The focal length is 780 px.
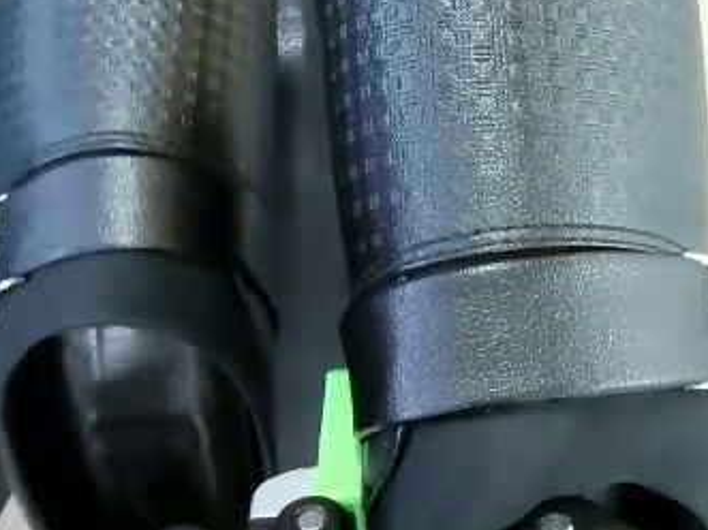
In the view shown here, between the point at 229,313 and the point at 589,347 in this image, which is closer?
the point at 589,347

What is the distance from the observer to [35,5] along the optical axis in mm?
170

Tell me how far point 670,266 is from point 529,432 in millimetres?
31

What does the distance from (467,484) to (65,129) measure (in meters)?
0.114

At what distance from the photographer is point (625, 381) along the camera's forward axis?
0.325 feet

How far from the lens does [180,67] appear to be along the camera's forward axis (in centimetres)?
16.6

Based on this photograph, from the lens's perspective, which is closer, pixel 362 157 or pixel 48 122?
pixel 362 157

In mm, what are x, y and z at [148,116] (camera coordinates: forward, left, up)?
(161, 44, 31)

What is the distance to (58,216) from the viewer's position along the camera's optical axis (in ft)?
0.508

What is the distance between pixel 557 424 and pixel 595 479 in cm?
1.0

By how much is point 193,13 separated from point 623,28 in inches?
4.04

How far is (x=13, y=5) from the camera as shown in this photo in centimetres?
17.4

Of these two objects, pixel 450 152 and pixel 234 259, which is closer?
pixel 450 152

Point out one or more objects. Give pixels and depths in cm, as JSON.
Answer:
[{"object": "resting shoe", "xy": [125, 67], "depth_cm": 16.2}, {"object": "held shoe", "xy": [510, 67], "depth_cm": 10.4}]

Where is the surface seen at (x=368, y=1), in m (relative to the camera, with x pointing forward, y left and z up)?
(0.114, -0.002, 0.040)

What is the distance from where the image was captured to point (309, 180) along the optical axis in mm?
247

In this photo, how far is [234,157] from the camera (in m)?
0.171

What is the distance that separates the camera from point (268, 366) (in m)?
0.176
